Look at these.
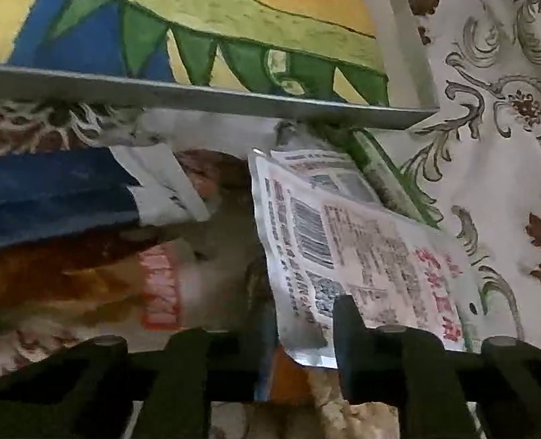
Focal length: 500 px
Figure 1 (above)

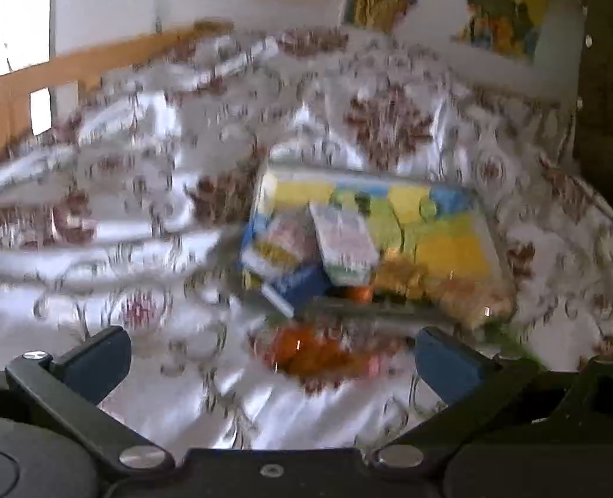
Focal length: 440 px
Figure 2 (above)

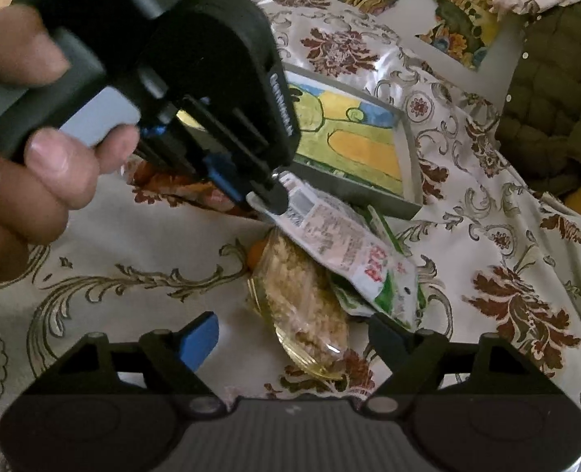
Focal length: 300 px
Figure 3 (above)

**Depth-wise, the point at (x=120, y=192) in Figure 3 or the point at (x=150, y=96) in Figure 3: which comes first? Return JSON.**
{"value": "point at (x=150, y=96) in Figure 3"}

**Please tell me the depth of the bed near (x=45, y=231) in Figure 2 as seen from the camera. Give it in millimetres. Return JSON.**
{"value_mm": 436}

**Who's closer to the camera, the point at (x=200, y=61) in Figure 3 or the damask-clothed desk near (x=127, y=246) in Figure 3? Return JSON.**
{"value": "point at (x=200, y=61) in Figure 3"}

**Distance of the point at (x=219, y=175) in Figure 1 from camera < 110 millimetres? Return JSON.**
{"value": false}

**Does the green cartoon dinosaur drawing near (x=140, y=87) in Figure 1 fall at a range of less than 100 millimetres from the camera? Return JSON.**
{"value": false}

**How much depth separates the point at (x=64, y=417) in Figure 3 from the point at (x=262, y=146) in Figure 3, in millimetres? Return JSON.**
{"value_mm": 96}

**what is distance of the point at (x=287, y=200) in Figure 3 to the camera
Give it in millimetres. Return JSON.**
{"value_mm": 205}

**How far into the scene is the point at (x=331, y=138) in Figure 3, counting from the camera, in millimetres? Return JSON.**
{"value_mm": 433}

